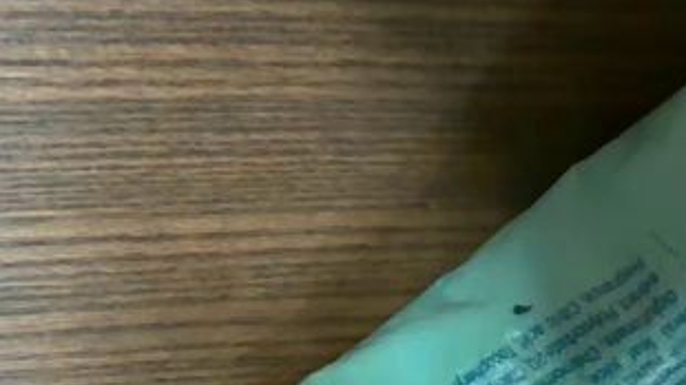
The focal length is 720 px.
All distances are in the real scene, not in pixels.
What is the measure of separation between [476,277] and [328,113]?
0.084 ft

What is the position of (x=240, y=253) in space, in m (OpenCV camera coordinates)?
(-0.013, 0.008, 0.090)

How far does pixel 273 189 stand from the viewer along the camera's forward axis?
0.088 meters

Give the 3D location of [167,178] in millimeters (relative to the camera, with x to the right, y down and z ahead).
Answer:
(-21, -2, 84)

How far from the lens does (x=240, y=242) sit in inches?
3.52

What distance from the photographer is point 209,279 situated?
0.296 ft

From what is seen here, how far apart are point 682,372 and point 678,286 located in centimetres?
1.0

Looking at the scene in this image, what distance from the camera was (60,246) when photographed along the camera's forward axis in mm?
84

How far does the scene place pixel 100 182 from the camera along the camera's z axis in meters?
0.082

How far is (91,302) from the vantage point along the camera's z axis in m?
0.088

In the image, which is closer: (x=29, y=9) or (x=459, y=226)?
(x=29, y=9)

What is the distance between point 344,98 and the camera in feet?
0.280

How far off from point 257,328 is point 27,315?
0.097 ft

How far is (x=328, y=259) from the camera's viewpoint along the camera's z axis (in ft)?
0.305

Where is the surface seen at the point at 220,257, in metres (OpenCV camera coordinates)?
(-0.016, 0.008, 0.090)

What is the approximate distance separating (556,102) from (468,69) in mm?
13

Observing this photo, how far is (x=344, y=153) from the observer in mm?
88
